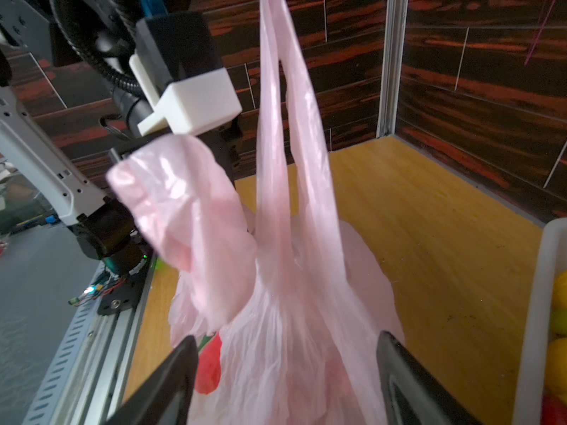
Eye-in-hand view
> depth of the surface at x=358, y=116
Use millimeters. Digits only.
783
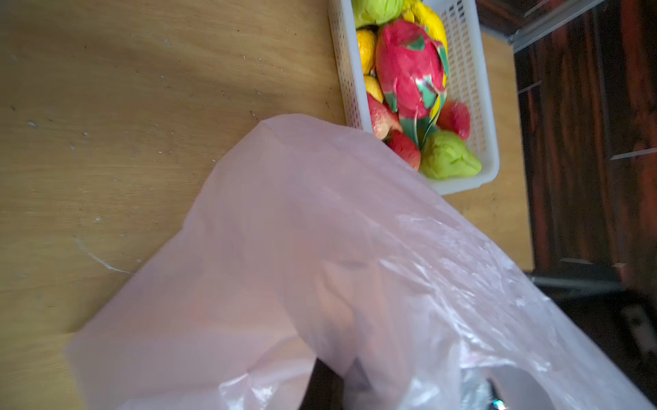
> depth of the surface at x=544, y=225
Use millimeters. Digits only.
630
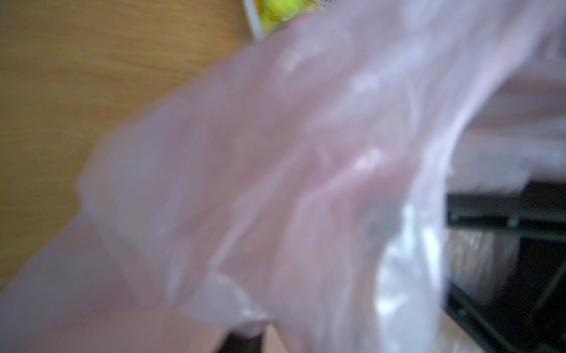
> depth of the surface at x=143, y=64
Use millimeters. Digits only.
294
